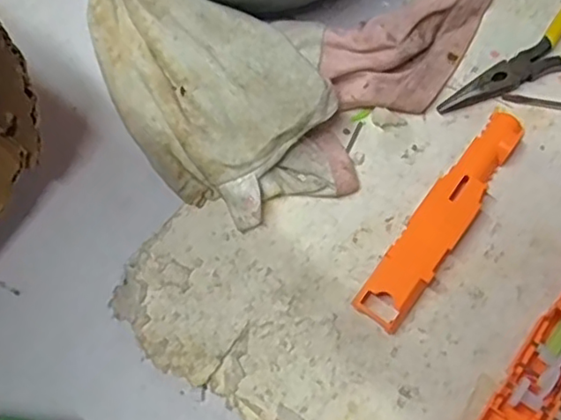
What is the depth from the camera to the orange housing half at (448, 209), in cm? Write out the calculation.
Edges: (513, 115), (372, 319)
Actual size parallel to the image plane ~ 11.6 cm
Size in pixels = sqrt((513 - 372)**2 + (319 - 115)**2) = 248 px
Focal length ~ 620 px
Distance = focal length * actual size / size in pixels = 620 * 11.6 / 248 = 29.0 cm
